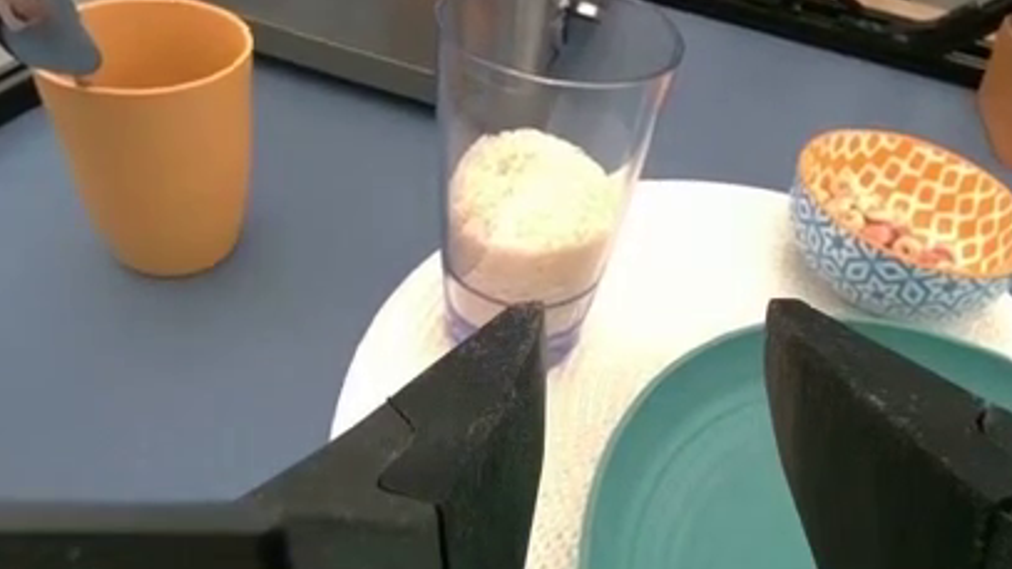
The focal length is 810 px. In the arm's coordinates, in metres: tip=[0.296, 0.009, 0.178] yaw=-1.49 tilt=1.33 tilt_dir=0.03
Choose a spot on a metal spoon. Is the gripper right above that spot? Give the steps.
Metal spoon: pixel (21, 1)
Going straight down, the gripper lands: below the image
Offset right in the image: about -0.177 m
Offset up in the image: about 0.158 m
Image right, in the arm's axes = (cos(yaw), sin(yaw)) = (cos(-1.49), sin(-1.49)) = (0.081, -0.997)
Image up, in the arm's axes = (-sin(yaw), cos(yaw)) = (0.997, 0.081)
Move = offset right * image right + offset up * image up = -0.177 * (0.081, -0.997) + 0.158 * (0.997, 0.081) = (0.143, 0.189) m
Goal = tip + move = (0.296, 0.009) + (0.143, 0.189) = (0.439, 0.198) m
Length of the move = sqrt(0.143^2 + 0.189^2) = 0.237 m
Lined up (within 0.02 m)? 0.237 >= 0.02, so no
